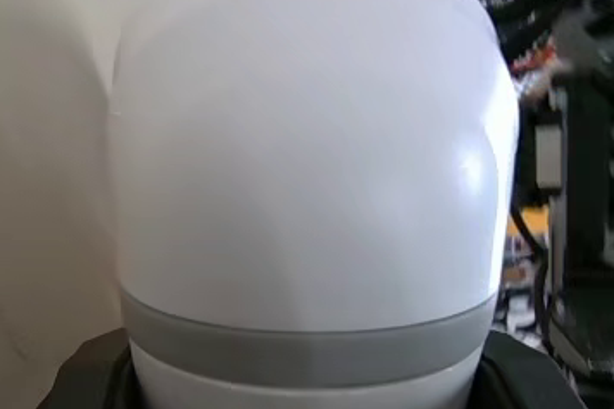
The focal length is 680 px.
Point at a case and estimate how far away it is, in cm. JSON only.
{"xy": [311, 287], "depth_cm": 6.3}
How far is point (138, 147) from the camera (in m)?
0.07
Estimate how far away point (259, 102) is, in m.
0.06
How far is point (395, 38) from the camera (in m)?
0.07
